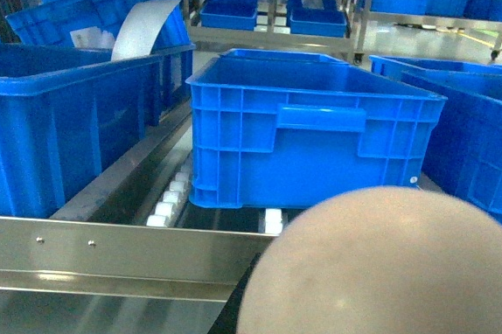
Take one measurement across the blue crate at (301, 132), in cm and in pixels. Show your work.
Physical span: about 30.0 cm
Opposite edges: (193, 132), (430, 132)
Span in the image = 430 - 193 = 237 px
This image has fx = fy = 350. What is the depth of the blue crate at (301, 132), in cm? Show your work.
Distance from the camera = focal length * physical span / span in the image = 350 * 30.0 / 237 = 44.3 cm
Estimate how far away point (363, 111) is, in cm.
42.1
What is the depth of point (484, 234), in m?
0.077
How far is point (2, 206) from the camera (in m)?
0.397
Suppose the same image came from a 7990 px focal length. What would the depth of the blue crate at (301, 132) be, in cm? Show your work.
Distance from the camera = focal length * physical span / span in the image = 7990 * 30.0 / 237 = 1011.4 cm
